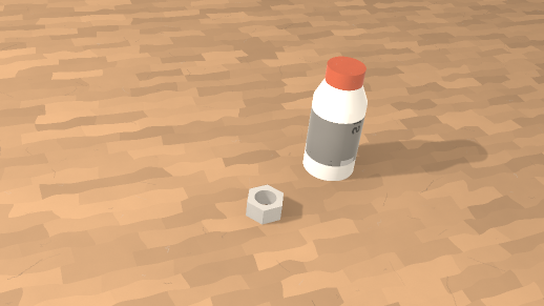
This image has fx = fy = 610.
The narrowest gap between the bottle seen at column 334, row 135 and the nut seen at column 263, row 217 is 48 mm.
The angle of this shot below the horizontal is 36°.
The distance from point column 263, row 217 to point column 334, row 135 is 85 mm.
